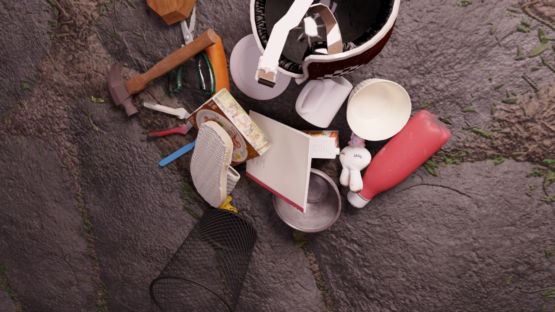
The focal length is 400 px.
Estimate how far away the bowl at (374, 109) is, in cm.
73.4
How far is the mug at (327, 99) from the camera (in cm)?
74.7
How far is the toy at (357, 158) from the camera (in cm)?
79.4
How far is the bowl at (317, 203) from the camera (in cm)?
84.8
